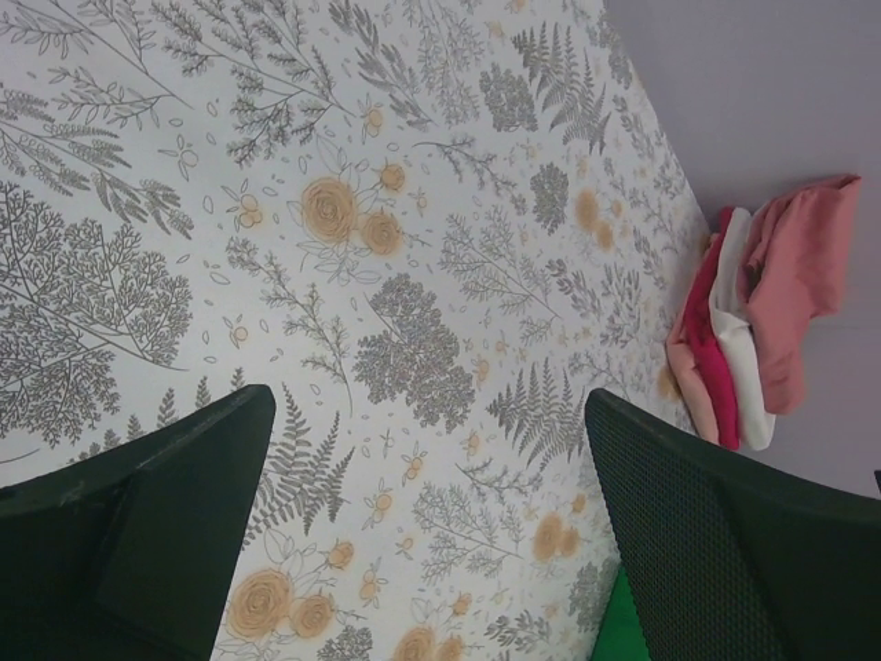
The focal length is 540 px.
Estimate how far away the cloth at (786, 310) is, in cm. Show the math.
Physical size ≈ 29.0 cm
Endpoints: (770, 412), (806, 186)
Size in pixels = √((806 - 770)² + (412 - 186)²) = 229 px
Distance = focal length × physical size / size in pixels = 540 × 29.0 / 229 = 68.4 cm
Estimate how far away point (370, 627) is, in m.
0.371
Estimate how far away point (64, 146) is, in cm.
23.6
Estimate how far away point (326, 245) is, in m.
0.330
